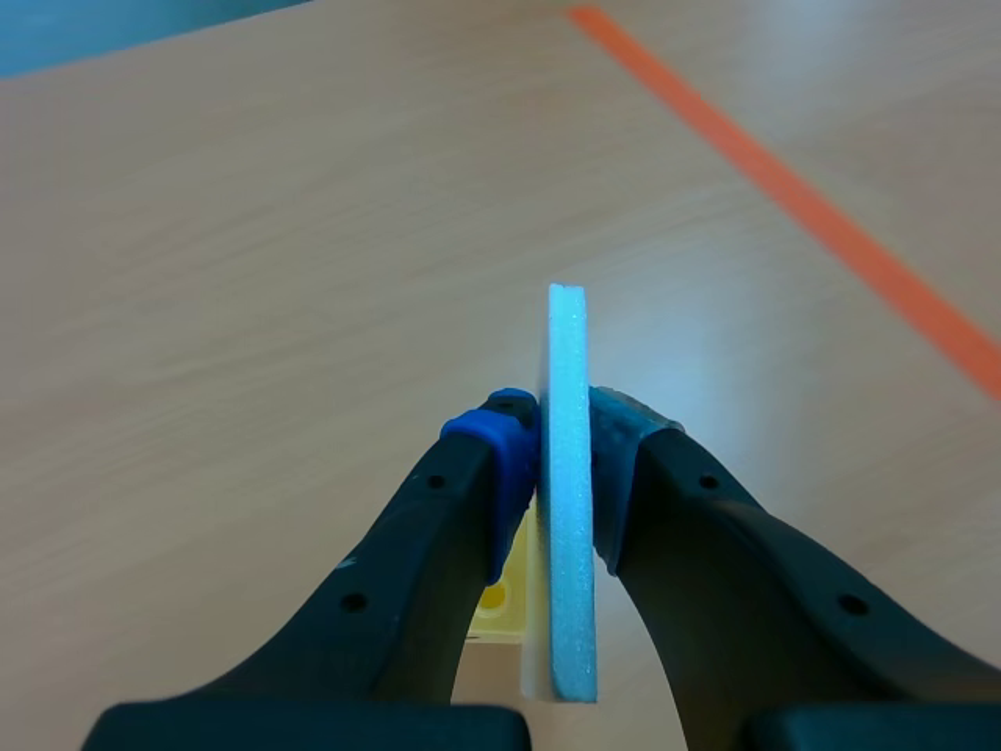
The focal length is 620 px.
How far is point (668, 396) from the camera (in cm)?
21.0
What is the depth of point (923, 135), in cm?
28.4
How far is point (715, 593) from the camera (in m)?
0.087
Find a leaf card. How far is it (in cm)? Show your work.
Pixel: (568, 368)
Endpoints: (559, 285), (559, 701)
Apparent span = 701 - 285 = 416 px
Real span: about 7.0 cm
Distance = focal length * real span / apparent span = 620 * 7.0 / 416 = 10.4 cm
